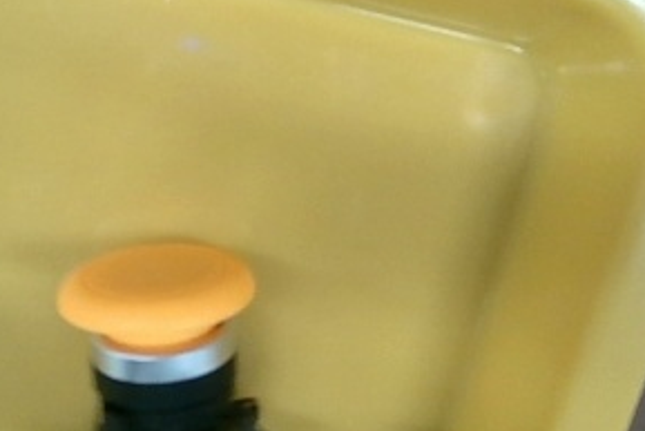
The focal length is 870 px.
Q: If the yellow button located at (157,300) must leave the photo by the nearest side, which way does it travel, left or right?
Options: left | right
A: left
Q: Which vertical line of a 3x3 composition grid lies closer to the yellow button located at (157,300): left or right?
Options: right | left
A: left
